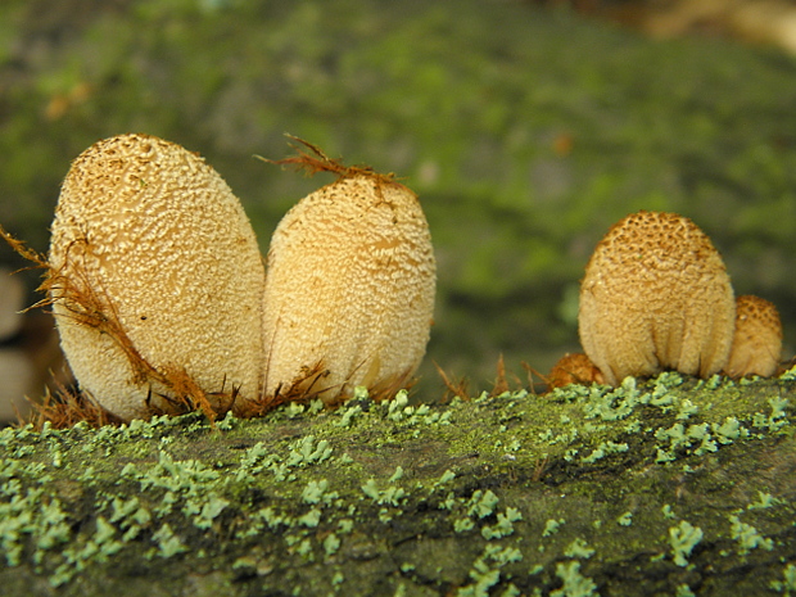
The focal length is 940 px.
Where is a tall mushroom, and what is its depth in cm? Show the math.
Pixel: (154, 279)
Edge pixels: (121, 135), (188, 405)
Size in pixels = sqrt((188 - 121)**2 + (405 - 135)**2) = 278 px
Physical size ~ 2.7 cm
Depth = focal length * physical size / size in pixels = 940 * 2.7 / 278 = 9.1 cm
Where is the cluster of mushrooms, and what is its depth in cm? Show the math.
Pixel: (331, 289)
Edge pixels: (49, 274), (778, 320)
Size in pixels = sqrt((778 - 49)**2 + (320 - 274)**2) = 730 px
Physical size ~ 7.2 cm
Depth = focal length * physical size / size in pixels = 940 * 7.2 / 730 = 9.3 cm
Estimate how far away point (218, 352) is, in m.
0.093
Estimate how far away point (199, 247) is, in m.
0.090
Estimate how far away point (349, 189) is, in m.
0.093
